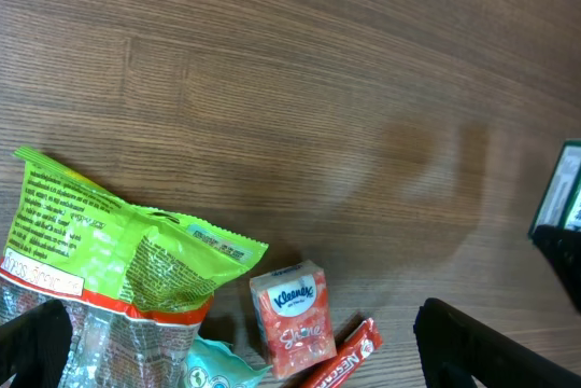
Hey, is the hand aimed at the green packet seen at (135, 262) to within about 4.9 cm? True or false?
false
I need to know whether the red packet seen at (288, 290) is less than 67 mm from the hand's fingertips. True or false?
false
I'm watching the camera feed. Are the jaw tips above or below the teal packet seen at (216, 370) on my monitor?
The jaw tips appear above the teal packet seen at (216, 370) in the frame.
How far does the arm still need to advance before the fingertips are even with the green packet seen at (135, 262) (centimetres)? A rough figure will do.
Around 8 cm forward.
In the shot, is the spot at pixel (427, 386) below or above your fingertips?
The spot at pixel (427, 386) appears below the fingertips in the shot.
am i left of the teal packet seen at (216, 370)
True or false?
false
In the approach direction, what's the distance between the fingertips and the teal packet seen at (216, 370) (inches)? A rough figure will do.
Approximately 3 in.
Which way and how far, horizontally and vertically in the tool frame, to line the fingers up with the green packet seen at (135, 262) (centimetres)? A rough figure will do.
It's 6 cm left and 4 cm down.
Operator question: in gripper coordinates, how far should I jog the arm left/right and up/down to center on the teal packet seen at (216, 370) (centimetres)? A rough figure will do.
It's 2 cm left and 13 cm down.
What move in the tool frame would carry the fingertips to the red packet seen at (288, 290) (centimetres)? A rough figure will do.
Go 3 cm right, 9 cm down and 12 cm forward.
